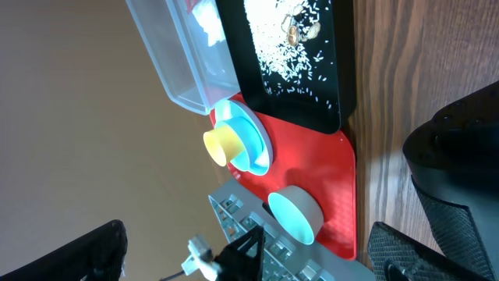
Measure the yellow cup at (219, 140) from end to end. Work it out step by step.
Actual size ≈ 6.8 cm
Edges: (212, 130), (233, 158)
Apparent size = √((233 − 212)² + (158 − 130)²) = 35 px
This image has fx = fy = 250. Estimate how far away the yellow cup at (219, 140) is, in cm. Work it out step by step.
Depth = focal length × actual size ÷ apparent size = 250 × 6.8 ÷ 35 = 48.6 cm
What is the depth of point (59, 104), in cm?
60.1
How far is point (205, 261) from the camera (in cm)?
40.3
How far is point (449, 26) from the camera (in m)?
0.20
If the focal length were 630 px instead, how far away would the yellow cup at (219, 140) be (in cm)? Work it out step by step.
Depth = focal length × actual size ÷ apparent size = 630 × 6.8 ÷ 35 = 122.4 cm
